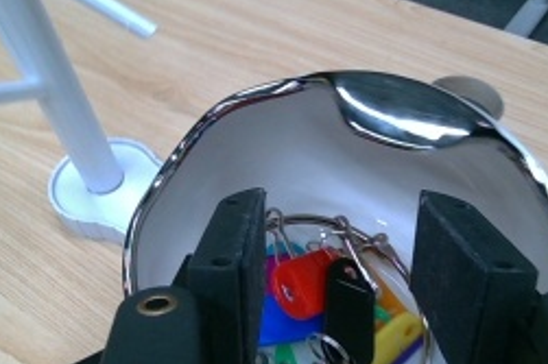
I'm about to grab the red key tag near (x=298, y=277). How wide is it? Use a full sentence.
The width across the red key tag near (x=298, y=277) works out to 0.019 m.
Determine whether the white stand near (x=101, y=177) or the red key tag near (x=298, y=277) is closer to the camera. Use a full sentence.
In the comparison between the white stand near (x=101, y=177) and the red key tag near (x=298, y=277), the closer to the camera is the red key tag.
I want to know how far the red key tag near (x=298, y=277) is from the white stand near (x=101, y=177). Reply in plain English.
Straight-line distance, the red key tag near (x=298, y=277) to the white stand near (x=101, y=177): 0.130 m.
